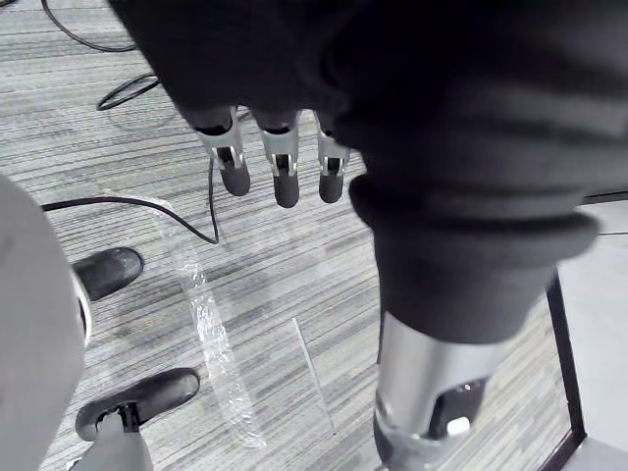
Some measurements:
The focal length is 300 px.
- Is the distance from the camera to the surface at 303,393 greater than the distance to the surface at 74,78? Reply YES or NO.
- YES
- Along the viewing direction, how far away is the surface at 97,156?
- 19.8 in
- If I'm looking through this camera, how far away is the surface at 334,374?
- 28.3 in
